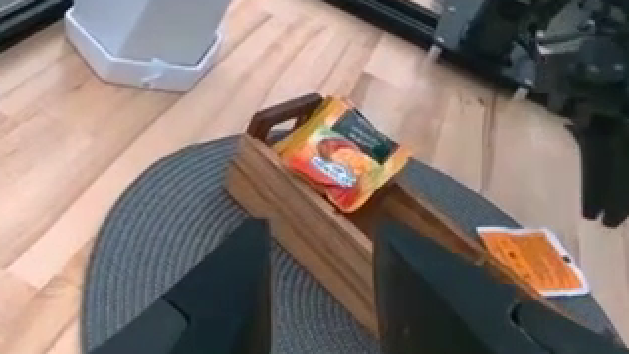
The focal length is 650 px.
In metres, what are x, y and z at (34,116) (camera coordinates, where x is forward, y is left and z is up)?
(0.432, 0.194, 0.042)

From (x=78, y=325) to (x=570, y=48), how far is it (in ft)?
1.271

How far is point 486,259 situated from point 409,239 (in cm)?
33.7

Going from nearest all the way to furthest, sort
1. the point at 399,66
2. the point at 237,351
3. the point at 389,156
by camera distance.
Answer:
the point at 237,351, the point at 389,156, the point at 399,66

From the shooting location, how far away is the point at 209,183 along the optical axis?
1.461 feet

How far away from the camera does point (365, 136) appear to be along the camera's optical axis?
44.0cm

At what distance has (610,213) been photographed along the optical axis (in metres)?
0.512

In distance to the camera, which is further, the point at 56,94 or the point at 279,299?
the point at 56,94

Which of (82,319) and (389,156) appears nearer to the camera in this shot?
(82,319)

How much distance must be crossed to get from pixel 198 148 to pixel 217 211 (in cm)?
6.5

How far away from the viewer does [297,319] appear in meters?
0.388

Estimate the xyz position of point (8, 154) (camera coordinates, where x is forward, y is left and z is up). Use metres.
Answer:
(0.399, 0.196, 0.014)

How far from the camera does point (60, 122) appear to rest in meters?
0.439

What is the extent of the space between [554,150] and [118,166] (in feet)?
1.493

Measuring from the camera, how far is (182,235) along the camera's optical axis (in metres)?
0.401

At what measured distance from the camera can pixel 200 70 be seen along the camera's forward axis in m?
0.511

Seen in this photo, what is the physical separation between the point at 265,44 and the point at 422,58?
19.9 cm

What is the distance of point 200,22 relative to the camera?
483mm

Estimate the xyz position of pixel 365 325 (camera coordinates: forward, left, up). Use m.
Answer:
(0.402, -0.030, -0.090)

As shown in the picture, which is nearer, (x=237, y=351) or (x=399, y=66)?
(x=237, y=351)

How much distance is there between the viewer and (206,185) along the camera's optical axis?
1.452ft

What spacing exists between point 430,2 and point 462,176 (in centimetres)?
36.2

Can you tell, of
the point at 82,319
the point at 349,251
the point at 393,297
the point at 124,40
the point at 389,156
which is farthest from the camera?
the point at 124,40
